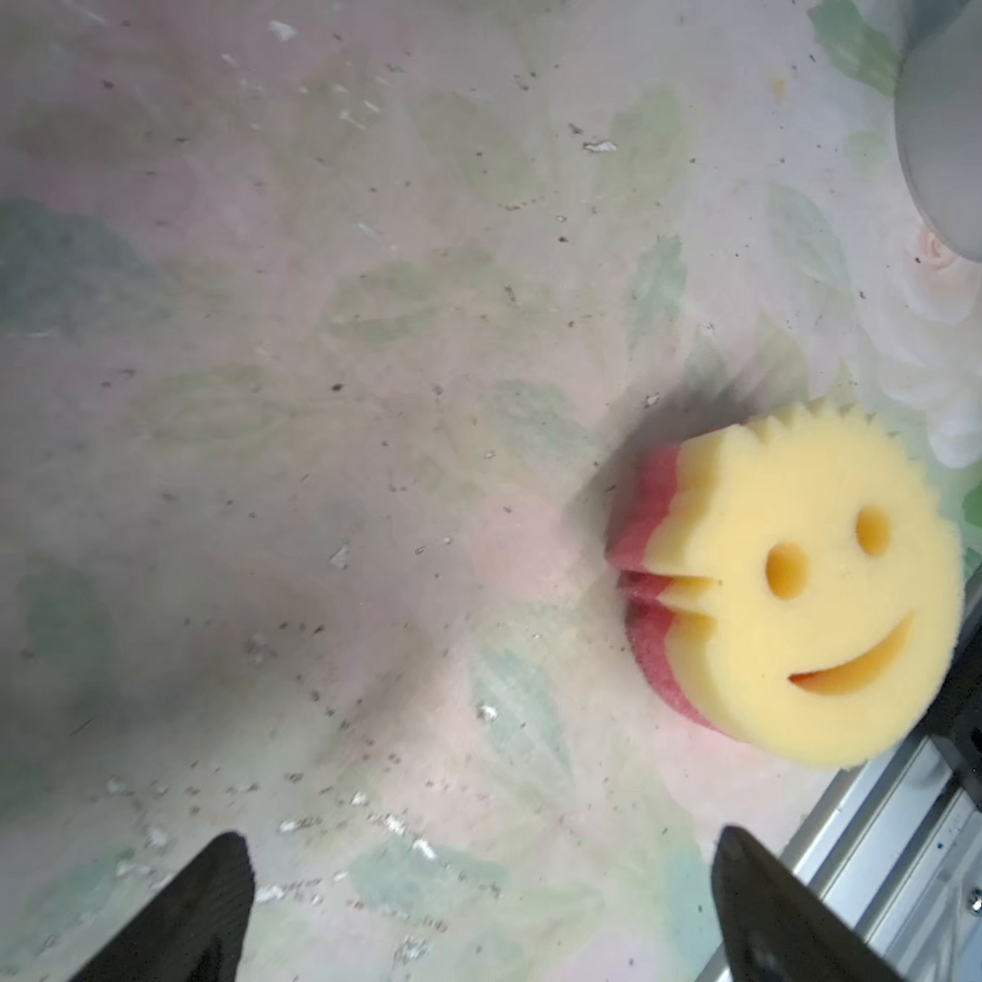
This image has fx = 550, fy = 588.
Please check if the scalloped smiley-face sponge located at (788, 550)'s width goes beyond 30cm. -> No
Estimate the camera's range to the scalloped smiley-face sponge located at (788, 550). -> 15.9cm
